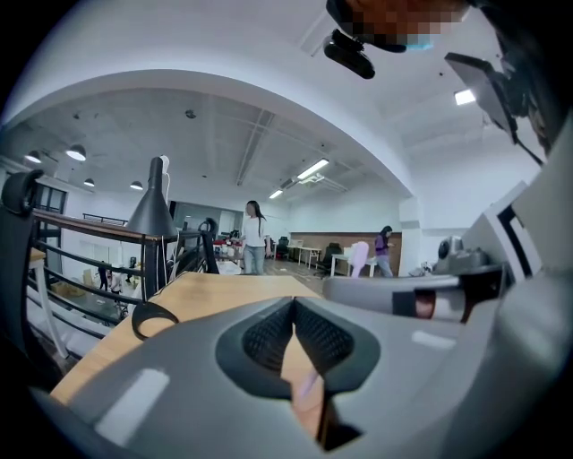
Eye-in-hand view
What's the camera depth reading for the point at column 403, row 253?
~2.24 m.
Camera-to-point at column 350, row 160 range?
~3.00 m.
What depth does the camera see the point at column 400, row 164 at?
~1.81 m.
